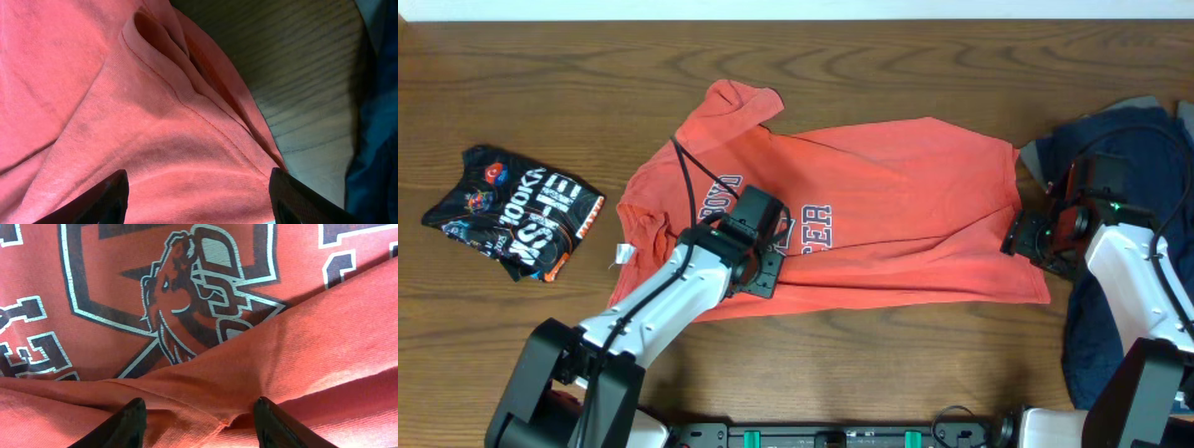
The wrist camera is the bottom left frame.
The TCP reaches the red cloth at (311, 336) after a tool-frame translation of 5.3 cm to the right, 3.0 cm up and 1.5 cm forward.
